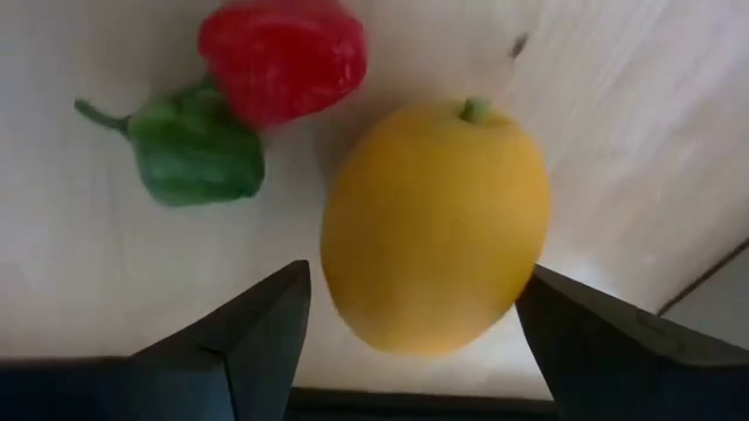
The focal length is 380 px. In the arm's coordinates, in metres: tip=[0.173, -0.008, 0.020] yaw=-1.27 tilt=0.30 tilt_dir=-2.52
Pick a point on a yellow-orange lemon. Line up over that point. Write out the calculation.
Yellow-orange lemon: at (434, 222)
Where the gripper would land: (412, 278)
Offset right in the picture ≈ -0.001 m
Offset up in the picture ≈ 0.034 m
Picture right, in the arm's axes = (cos(yaw), sin(yaw)) = (cos(-1.27), sin(-1.27)) = (0.296, -0.955)
Picture up, in the arm's axes = (-sin(yaw), cos(yaw)) = (0.955, 0.296)
Move = offset right * picture right + offset up * picture up = -0.001 * (0.296, -0.955) + 0.034 * (0.955, 0.296) = (0.032, 0.011) m
Target = tip + move = (0.173, -0.008) + (0.032, 0.011) = (0.205, 0.003) m
Length of the move = sqrt(0.032^2 + 0.011^2) = 0.034 m
Lined up before the move (within 0.02 m)? 0.034 >= 0.02, so no
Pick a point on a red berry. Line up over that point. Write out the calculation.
Red berry: at (283, 59)
Where the gripper would land: (412, 278)
Offset right in the picture ≈ -0.030 m
Offset up in the picture ≈ 0.058 m
Picture right, in the arm's axes = (cos(yaw), sin(yaw)) = (cos(-1.27), sin(-1.27)) = (0.296, -0.955)
Picture up, in the arm's axes = (-sin(yaw), cos(yaw)) = (0.955, 0.296)
Move = offset right * picture right + offset up * picture up = -0.030 * (0.296, -0.955) + 0.058 * (0.955, 0.296) = (0.047, 0.046) m
Target = tip + move = (0.173, -0.008) + (0.047, 0.046) = (0.220, 0.038) m
Length of the move = sqrt(0.047^2 + 0.046^2) = 0.066 m
Lined up before the move (within 0.02 m)? 0.066 >= 0.02, so no
